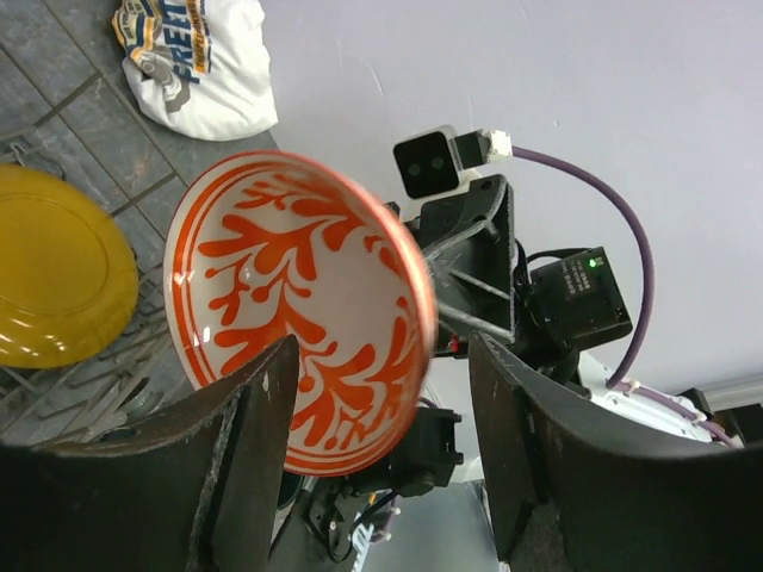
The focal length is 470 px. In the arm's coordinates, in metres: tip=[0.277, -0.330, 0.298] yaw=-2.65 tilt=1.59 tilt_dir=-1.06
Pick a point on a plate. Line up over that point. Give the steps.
Plate: pixel (67, 262)
Where the gripper would land: (383, 345)
Error right in the picture ≈ -0.032 m
Error up in the picture ≈ 0.146 m
Picture right, in the arm's axes = (cos(yaw), sin(yaw)) = (cos(-2.65), sin(-2.65)) = (-0.882, -0.472)
Picture up, in the arm's axes = (-sin(yaw), cos(yaw)) = (0.472, -0.882)
Move = error right × picture right + error up × picture up = -0.032 × (-0.882, -0.472) + 0.146 × (0.472, -0.882) = (0.097, -0.114) m
New position = tip + move = (0.277, -0.330) + (0.097, -0.114) = (0.374, -0.444) m
Distance to move = √(0.097² + (-0.114)²) = 0.150 m
Lined up before the move (within 0.02 m)? 0.150 ≥ 0.02, so no
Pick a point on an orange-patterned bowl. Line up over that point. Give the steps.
Orange-patterned bowl: pixel (281, 247)
Where the gripper would land: (383, 345)
Error right in the picture ≈ -0.014 m
Error up in the picture ≈ 0.057 m
Picture right, in the arm's axes = (cos(yaw), sin(yaw)) = (cos(-2.65), sin(-2.65)) = (-0.882, -0.472)
Picture up, in the arm's axes = (-sin(yaw), cos(yaw)) = (0.472, -0.882)
Move = error right × picture right + error up × picture up = -0.014 × (-0.882, -0.472) + 0.057 × (0.472, -0.882) = (0.039, -0.044) m
New position = tip + move = (0.277, -0.330) + (0.039, -0.044) = (0.316, -0.374) m
Distance to move = √(0.039² + (-0.044)²) = 0.059 m
Lined up before the move (within 0.02 m)? 0.059 ≥ 0.02, so no
